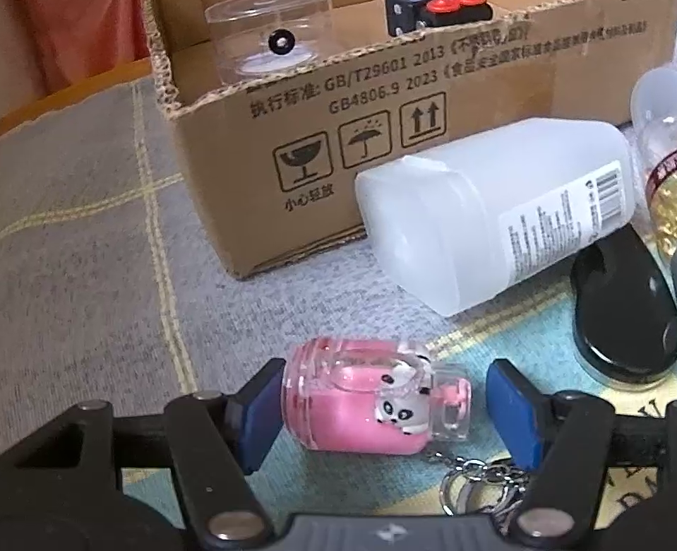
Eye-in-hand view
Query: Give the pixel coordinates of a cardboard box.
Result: <418, 104>
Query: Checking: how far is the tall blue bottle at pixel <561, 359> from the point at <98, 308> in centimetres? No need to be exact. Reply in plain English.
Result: I don't see the tall blue bottle anywhere in the frame.
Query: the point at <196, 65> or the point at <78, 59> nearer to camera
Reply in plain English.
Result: That's the point at <196, 65>.
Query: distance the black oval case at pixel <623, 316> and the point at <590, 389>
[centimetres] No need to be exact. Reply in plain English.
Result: 3 cm or so.
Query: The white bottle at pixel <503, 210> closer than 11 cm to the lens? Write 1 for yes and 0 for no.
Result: 0
